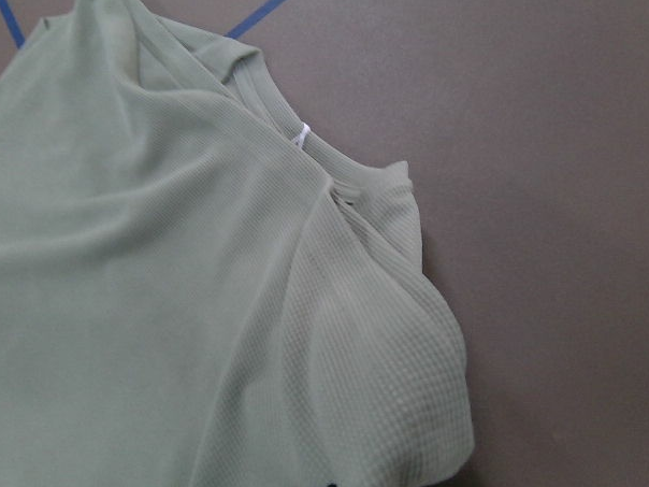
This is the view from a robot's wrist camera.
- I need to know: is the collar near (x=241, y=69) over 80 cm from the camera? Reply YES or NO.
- NO.
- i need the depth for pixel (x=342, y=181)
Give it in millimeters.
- About 315 mm from the camera.
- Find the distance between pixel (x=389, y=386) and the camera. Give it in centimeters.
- Estimated at 19.3 cm.
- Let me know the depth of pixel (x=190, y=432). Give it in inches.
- Roughly 11.3 in from the viewpoint.
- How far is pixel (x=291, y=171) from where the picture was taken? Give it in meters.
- It's 0.311 m away.
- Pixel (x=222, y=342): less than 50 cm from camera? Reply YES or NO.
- YES.
